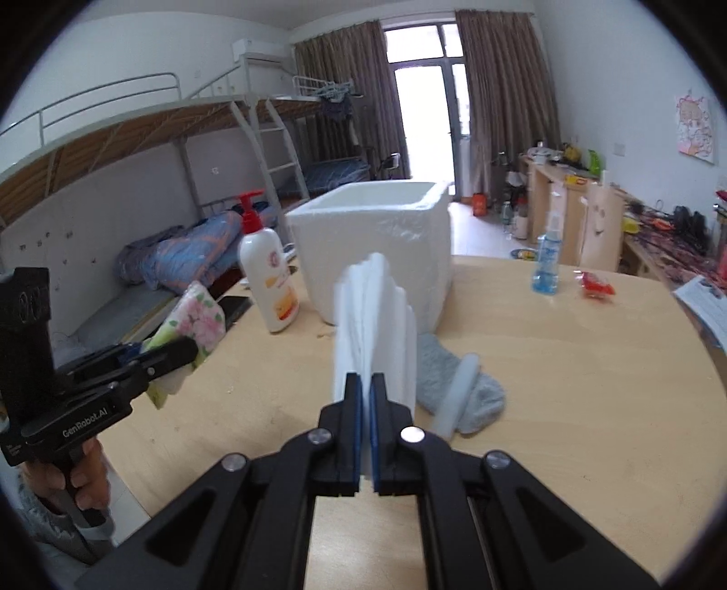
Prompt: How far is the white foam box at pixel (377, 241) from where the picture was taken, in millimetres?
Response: ~284 mm

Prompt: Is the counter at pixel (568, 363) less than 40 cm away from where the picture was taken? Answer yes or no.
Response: yes

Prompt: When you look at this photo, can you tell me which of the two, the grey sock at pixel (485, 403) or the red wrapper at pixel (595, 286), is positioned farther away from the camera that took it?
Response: the red wrapper

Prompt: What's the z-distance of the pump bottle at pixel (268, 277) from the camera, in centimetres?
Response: ~35.3 cm

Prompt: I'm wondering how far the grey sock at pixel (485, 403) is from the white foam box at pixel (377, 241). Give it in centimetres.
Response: ~19.4 cm

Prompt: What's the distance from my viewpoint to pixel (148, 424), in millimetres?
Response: ~267 mm

